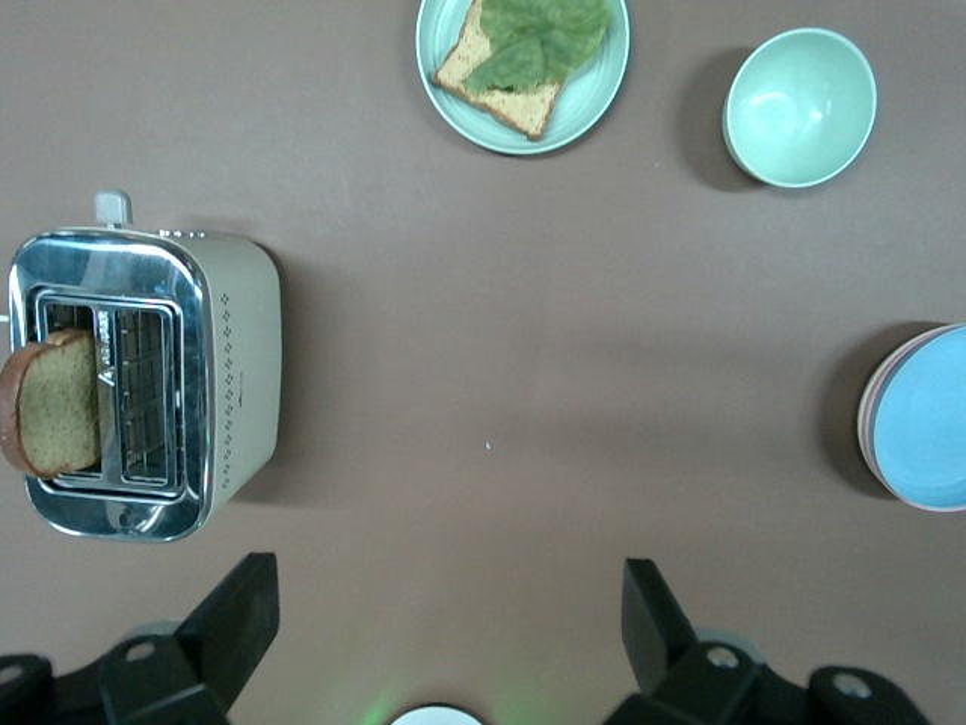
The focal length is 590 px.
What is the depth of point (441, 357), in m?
0.621
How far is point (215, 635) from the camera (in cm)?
11.7
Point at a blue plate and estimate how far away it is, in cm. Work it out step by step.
Position in the image: (913, 404)
Edges: (913, 342), (913, 503)
Apparent span = 503 - 342 = 161 px
Real span ~ 17.2 cm
Distance from the camera = focal length * real span / apparent span = 590 * 17.2 / 161 = 63.0 cm
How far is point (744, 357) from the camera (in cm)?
61.9
